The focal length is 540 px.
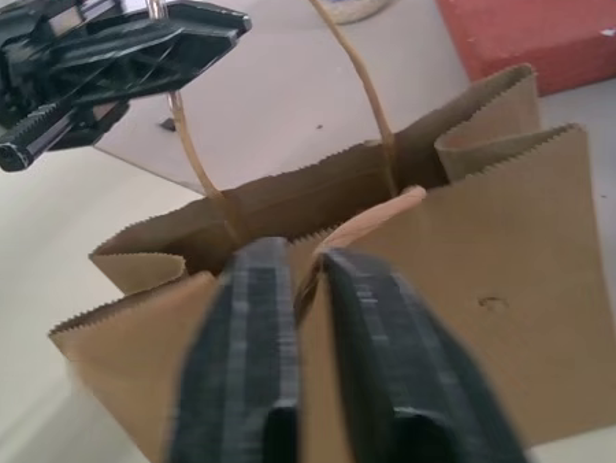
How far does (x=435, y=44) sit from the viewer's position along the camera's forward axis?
20.22 inches

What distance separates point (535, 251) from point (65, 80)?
0.635ft

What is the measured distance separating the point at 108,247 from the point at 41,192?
416 mm

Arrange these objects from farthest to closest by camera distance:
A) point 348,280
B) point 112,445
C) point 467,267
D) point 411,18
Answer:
point 411,18, point 112,445, point 467,267, point 348,280

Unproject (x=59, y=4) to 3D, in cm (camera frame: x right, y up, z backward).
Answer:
(-10.9, 9.9, -22.3)

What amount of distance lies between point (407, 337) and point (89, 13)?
23.2 centimetres

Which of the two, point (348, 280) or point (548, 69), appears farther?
point (548, 69)

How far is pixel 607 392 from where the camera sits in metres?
0.240

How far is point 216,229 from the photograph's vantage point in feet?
0.710

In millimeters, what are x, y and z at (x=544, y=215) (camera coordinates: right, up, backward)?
(76, 5, -181)

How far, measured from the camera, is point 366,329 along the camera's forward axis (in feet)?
0.232

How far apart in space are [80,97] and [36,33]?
3.3 centimetres

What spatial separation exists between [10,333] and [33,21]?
0.971ft

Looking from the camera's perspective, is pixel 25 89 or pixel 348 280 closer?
pixel 348 280

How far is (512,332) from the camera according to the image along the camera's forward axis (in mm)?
211

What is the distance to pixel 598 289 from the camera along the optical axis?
0.671 ft

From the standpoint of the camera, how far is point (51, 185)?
1.846 ft

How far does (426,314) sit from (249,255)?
2.8cm

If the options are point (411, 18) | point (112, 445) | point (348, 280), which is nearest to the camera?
point (348, 280)

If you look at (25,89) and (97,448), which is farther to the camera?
(97,448)

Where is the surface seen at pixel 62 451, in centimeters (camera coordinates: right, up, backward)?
(-15.2, -13.6, -33.0)

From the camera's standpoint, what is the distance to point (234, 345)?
6.5 cm

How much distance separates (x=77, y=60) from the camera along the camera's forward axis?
21.2 cm
